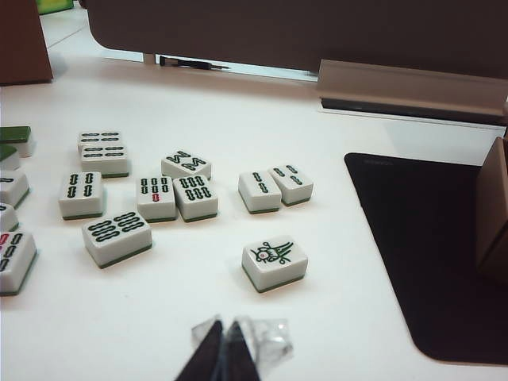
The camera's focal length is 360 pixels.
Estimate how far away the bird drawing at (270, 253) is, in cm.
28.0
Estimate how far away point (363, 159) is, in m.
0.466
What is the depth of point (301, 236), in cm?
33.4
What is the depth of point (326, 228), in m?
0.348
